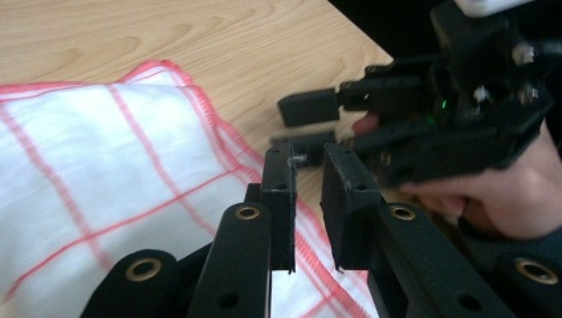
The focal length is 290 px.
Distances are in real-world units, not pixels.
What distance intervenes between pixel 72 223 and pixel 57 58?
111 millimetres

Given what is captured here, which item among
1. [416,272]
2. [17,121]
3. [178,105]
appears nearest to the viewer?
[416,272]

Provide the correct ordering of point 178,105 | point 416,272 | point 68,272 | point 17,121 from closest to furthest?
1. point 416,272
2. point 68,272
3. point 17,121
4. point 178,105

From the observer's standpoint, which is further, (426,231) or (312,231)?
(312,231)

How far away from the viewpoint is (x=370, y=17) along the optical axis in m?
0.426

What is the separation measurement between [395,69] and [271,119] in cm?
9.6

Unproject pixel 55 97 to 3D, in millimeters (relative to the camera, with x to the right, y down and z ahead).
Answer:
(-131, -36, 166)

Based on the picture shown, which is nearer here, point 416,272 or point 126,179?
point 416,272

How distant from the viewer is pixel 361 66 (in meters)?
0.327

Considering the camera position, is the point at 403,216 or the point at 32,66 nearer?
the point at 403,216

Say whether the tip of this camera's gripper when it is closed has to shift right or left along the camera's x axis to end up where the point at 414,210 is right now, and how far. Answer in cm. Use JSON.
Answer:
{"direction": "right", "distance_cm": 2.3}

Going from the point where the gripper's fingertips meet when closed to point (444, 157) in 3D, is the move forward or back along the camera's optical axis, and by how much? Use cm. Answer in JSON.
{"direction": "forward", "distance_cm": 2.4}

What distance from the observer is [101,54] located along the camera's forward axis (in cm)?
19.5

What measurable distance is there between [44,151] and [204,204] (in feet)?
0.285

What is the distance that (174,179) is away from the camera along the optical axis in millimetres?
169

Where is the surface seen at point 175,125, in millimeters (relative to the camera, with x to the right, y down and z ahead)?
(-68, -22, 189)

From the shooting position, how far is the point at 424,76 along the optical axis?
183 mm

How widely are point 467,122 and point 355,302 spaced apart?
118mm

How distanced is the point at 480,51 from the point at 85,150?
0.204m

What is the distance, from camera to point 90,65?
187mm

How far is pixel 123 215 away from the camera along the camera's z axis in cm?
14.8

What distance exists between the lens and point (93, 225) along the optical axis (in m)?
0.139

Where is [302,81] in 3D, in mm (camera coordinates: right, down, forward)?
(22, -72, 269)

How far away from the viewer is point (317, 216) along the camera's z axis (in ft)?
0.634

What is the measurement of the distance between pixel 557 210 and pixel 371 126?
116mm

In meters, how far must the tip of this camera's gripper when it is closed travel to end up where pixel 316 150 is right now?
0.053

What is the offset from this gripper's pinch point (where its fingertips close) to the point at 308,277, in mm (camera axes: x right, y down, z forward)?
(6, 64, 56)
